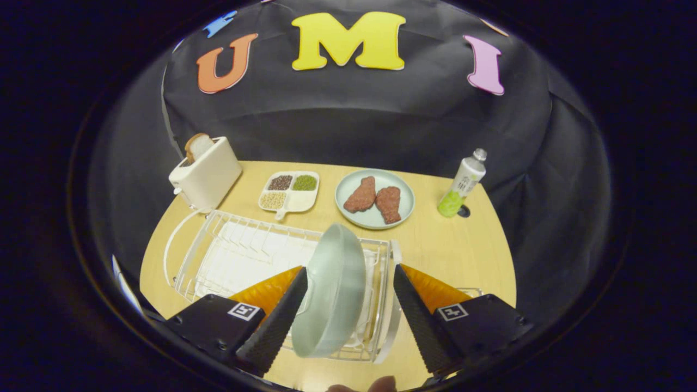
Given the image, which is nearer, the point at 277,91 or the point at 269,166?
the point at 277,91

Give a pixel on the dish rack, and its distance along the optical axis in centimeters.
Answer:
(217, 255), 30.7 centimeters

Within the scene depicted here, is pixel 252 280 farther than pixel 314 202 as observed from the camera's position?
No

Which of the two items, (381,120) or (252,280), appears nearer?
(252,280)

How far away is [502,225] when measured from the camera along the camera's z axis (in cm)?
69.5

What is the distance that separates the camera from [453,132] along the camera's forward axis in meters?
0.510

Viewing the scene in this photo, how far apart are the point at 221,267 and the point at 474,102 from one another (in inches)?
36.38

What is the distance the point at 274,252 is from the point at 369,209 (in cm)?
25.6

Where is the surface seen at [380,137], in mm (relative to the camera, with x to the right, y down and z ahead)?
(95, -251, 571)

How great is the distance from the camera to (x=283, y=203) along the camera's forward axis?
429mm

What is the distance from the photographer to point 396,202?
1.458 ft

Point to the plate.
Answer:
(334, 291)

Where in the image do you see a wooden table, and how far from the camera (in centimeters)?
[468,255], 34.2 centimeters

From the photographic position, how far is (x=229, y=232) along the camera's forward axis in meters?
0.357

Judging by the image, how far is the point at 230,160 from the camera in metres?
0.440

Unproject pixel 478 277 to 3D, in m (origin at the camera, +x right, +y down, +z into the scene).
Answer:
(0.300, 0.213, 0.295)

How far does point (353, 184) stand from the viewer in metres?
0.504

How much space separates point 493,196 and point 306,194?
0.908 meters

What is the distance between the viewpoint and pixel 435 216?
431 mm

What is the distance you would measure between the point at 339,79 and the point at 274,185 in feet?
1.411
